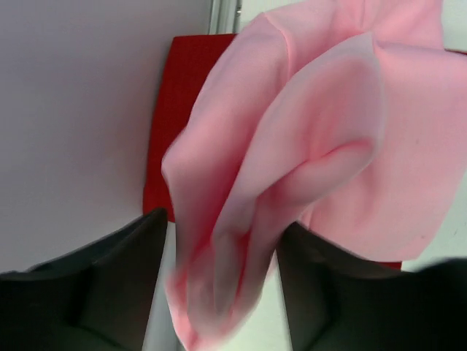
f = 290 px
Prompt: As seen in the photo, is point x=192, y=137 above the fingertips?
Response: Yes

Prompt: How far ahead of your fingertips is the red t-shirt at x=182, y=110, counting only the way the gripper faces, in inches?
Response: 6.2 in

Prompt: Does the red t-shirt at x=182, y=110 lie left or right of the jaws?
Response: Left

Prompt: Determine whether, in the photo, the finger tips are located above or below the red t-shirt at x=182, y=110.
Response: Below

